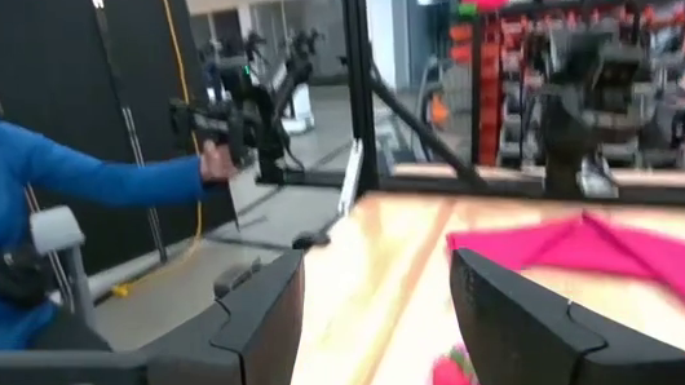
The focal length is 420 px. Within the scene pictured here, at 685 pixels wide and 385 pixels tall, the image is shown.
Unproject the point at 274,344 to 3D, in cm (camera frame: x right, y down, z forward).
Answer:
(-1.2, 2.7, 7.4)

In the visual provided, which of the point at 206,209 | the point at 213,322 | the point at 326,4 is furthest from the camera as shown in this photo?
the point at 326,4

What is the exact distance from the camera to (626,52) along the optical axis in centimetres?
50.8

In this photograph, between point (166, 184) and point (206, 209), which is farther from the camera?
point (206, 209)

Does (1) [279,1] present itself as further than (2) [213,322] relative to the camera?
Yes

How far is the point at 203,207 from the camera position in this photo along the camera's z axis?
269.4 centimetres

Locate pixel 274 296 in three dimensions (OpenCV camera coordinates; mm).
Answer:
(-12, 19, 75)

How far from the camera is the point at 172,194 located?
31.61 inches

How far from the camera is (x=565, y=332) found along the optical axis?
6.2 cm

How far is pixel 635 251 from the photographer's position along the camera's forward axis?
523 millimetres

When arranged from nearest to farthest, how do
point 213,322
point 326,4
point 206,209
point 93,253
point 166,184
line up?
point 213,322 → point 166,184 → point 93,253 → point 206,209 → point 326,4

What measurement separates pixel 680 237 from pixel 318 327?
518 mm

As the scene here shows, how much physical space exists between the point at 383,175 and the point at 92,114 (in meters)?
1.96

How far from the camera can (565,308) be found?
0.07 meters

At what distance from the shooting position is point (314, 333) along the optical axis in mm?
459

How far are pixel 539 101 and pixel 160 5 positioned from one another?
7.921 ft

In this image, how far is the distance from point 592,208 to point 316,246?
461 mm

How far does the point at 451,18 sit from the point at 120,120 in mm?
2062

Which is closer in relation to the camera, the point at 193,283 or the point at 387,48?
the point at 193,283

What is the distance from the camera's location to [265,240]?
2574 millimetres

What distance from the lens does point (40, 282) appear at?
0.76 m

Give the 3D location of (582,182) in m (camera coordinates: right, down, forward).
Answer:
(0.409, -0.017, 0.712)

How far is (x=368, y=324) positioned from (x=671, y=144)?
0.43m
